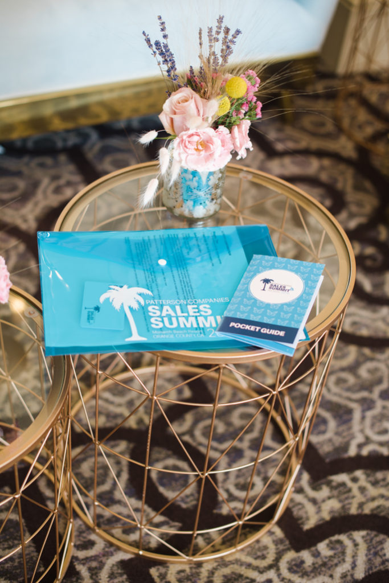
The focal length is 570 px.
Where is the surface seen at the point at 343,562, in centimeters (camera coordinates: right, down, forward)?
(27, 49, 104)

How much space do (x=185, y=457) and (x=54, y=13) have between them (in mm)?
1260

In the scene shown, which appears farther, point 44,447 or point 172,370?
point 172,370

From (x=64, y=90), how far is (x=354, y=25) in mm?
1160

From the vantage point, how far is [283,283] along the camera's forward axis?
0.85m

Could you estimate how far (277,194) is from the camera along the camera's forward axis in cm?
111

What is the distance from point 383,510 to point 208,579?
0.37 metres

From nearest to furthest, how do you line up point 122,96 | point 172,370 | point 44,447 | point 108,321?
1. point 108,321
2. point 44,447
3. point 172,370
4. point 122,96

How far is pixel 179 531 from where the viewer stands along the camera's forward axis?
1020 millimetres

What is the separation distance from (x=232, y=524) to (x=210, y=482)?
0.51ft

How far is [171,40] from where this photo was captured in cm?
154

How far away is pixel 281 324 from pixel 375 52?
1.89 m

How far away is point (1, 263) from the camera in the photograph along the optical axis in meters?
0.79

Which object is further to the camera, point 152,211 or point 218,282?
point 152,211

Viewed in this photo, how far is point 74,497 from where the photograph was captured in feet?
3.57

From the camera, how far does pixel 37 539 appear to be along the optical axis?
3.28 ft

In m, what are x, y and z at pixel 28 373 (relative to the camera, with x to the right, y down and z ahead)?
(-0.31, 0.16, 1.08)

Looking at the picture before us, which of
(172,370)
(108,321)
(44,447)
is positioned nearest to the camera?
(108,321)

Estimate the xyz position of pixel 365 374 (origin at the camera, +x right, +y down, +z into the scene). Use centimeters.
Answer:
(41, 20, 136)

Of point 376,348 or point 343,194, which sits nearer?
point 376,348

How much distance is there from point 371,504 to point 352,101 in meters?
1.63

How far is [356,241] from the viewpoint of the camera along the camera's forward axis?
1686 millimetres

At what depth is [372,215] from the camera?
1.78 m
